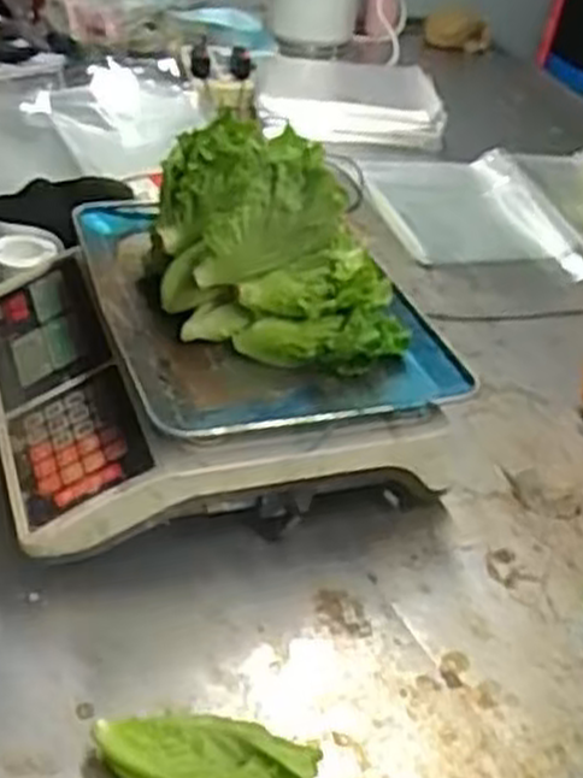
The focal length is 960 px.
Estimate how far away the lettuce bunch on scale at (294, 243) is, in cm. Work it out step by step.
Opposite edges: (286, 128), (287, 369)
Physical span ≈ 17.2 cm
Span in pixels = √((287 − 286)² + (369 − 128)²) = 241 px
Distance = focal length × physical span ÷ span in pixels = 960 × 17.2 ÷ 241 = 68.5 cm
